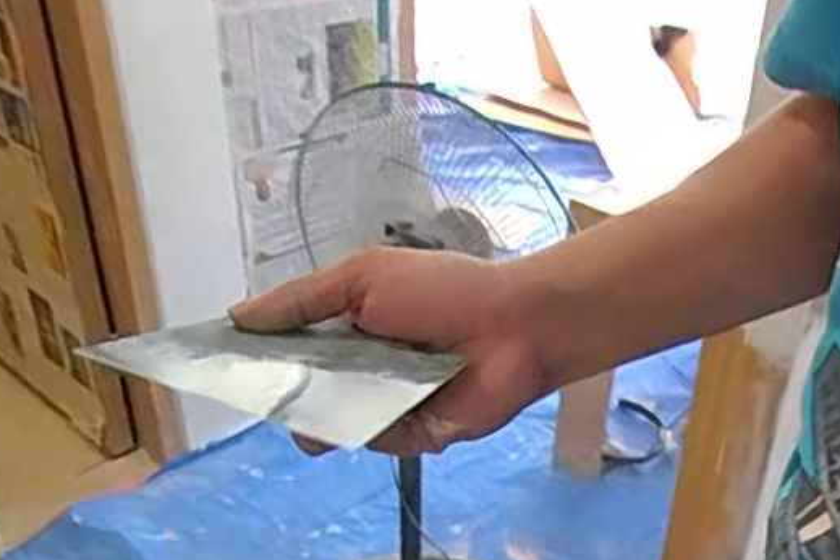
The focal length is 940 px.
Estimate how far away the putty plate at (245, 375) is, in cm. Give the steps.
Edge pixels: (76, 352), (461, 370)
Real span: about 15.7 cm
Apparent span = sqrt((461 - 76)^2 + (370 - 352)^2) = 385 px
Depth = focal length * real span / apparent span = 940 * 15.7 / 385 = 38.3 cm
